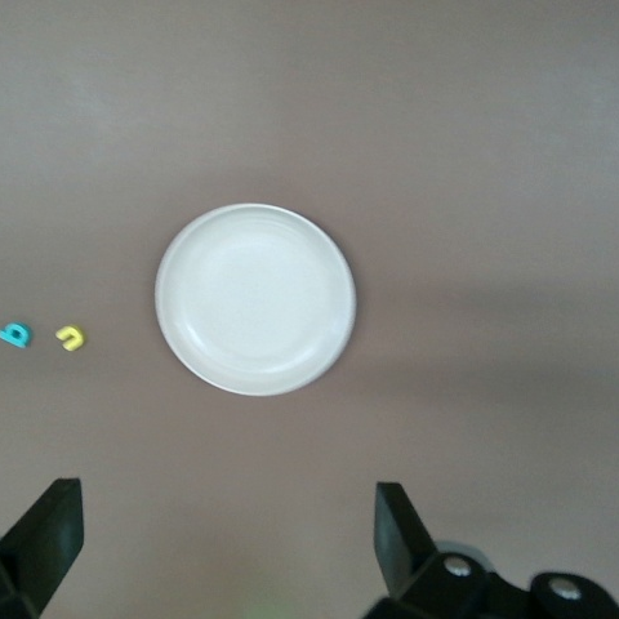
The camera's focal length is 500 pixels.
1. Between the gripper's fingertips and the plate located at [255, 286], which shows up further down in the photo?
The gripper's fingertips.
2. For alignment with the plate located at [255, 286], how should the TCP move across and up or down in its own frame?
Right by 3 mm, then up by 44 mm.
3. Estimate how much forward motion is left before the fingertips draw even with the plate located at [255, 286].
Approx. 364 mm.
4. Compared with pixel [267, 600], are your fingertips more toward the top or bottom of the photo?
Top.
